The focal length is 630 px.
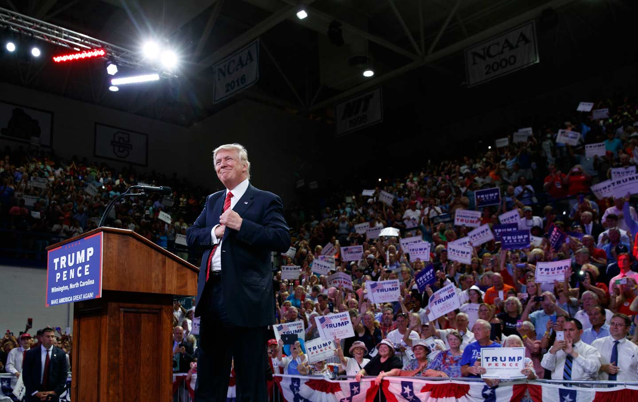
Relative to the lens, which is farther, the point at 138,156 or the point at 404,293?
the point at 138,156

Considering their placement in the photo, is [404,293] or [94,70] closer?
[404,293]

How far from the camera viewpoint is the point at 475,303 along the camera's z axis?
819 centimetres

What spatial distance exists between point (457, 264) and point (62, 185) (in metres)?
11.3

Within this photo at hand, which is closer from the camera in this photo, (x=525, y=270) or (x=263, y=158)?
(x=525, y=270)

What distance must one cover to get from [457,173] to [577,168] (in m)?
3.77

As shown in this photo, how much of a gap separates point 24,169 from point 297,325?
10840 mm

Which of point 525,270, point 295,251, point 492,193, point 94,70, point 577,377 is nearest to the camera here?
point 577,377

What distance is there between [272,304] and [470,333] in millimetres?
4909

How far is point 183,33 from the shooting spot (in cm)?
1708

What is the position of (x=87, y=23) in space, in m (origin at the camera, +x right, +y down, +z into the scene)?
(-6.74, -5.16, 18.30)

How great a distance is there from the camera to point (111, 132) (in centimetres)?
2197

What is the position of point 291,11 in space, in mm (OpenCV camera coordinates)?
(-634, -4342, 14383)

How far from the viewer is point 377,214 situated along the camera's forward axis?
15070 millimetres

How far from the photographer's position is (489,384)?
5973 mm

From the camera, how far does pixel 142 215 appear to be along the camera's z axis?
16.5 m

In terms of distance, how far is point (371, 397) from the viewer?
268 inches

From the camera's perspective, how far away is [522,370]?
569 cm

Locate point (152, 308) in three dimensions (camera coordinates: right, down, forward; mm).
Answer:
(-809, 522, 3047)

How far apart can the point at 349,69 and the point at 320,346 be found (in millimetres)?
12241

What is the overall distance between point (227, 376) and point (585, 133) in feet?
42.1

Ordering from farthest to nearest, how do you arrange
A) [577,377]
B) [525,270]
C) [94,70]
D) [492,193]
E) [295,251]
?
[94,70]
[295,251]
[492,193]
[525,270]
[577,377]

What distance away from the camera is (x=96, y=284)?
2811 millimetres
